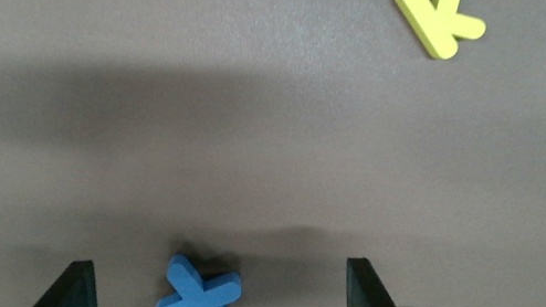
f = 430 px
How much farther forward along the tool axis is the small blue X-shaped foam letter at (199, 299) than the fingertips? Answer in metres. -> 0.005
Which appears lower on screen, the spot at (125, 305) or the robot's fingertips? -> the spot at (125, 305)
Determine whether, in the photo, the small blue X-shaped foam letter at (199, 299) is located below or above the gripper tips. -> below
